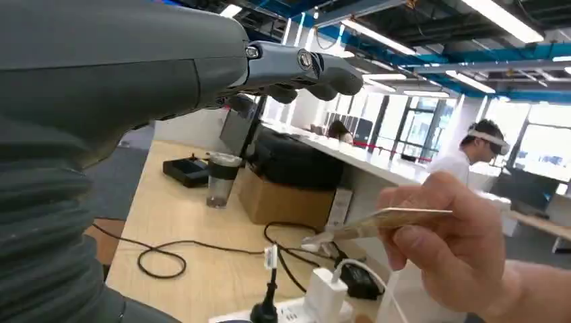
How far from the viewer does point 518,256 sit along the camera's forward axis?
6.739ft
